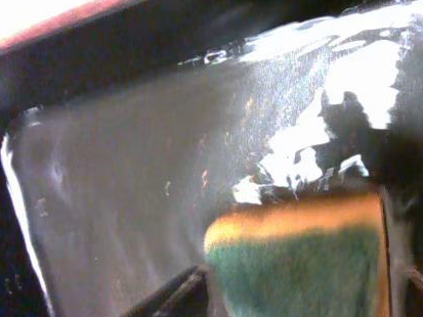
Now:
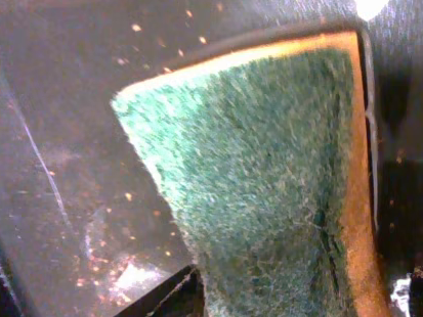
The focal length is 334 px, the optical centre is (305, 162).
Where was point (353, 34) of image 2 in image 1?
[377, 199]
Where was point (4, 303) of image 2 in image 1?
out of view
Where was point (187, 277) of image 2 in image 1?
on the gripper
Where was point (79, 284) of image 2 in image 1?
out of view
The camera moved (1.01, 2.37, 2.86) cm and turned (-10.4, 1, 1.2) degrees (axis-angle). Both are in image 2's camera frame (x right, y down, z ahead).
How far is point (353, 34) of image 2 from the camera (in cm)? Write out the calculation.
Match in image 1: (377, 199)
Lens distortion: small
Corrected for the turn = (377, 199) rotated by (10.4, -1, -1.2) degrees = (371, 137)
Shift in y = 137 - 34 = 103 px
Pixels from centre = 137 - 162 = -25 px
Depth = (focal length * move down - pixels from centre * move ahead) / shift = (334 * 2.37 - (-25) * 2.86) / 103 = (791.58 - (-71.5)) / 103 = 863.08 / 103 = 8.4 cm
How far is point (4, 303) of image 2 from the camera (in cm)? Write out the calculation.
Match in image 1: out of view, so can't triangulate
Estimated depth ≈ 11.4 cm
